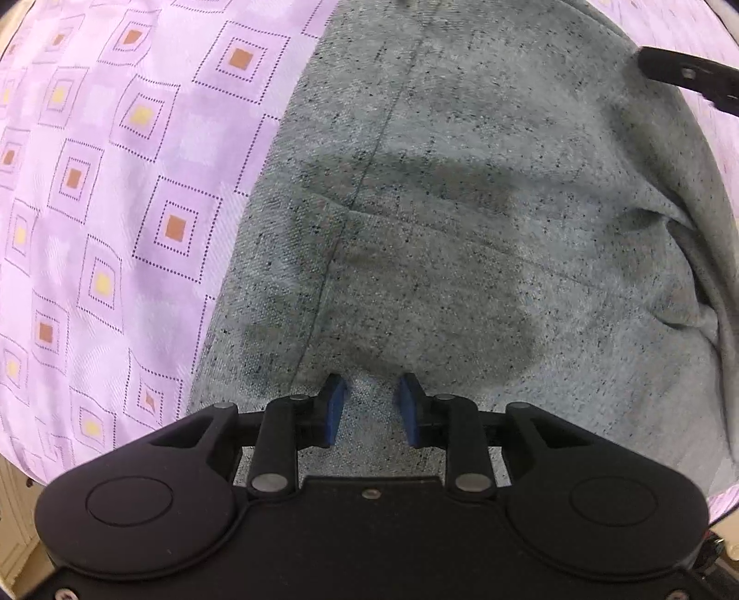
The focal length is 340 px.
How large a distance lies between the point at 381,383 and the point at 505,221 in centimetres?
7.6

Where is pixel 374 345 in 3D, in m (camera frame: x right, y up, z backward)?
(0.000, -0.014, -0.124)

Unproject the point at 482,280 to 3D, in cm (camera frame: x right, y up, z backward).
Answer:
(3.9, 0.9, -12.1)

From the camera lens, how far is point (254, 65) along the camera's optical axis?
0.103 m

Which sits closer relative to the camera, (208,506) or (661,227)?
(208,506)

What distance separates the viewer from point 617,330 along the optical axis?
0.127 metres

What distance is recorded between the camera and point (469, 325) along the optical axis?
0.124 meters

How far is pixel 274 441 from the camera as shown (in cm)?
7.4

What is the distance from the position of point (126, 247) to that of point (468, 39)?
0.153 metres

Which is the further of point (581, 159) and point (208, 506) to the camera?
point (581, 159)

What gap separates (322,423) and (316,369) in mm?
35

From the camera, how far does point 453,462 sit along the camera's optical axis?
0.067m

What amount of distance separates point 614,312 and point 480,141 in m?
0.094

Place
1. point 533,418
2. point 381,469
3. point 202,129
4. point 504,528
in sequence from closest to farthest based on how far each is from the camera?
point 504,528, point 533,418, point 202,129, point 381,469

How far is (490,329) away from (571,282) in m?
0.040

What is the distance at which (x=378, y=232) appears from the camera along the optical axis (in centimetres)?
11.3

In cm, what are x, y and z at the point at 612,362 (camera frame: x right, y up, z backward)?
(10.9, -2.6, -12.9)

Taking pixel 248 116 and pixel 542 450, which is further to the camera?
pixel 248 116

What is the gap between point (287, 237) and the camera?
0.360 ft

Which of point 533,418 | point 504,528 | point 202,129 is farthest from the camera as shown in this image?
point 202,129

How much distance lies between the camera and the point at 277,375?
0.405ft

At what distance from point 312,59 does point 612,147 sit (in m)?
0.126

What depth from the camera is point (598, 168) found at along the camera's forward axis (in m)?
0.112
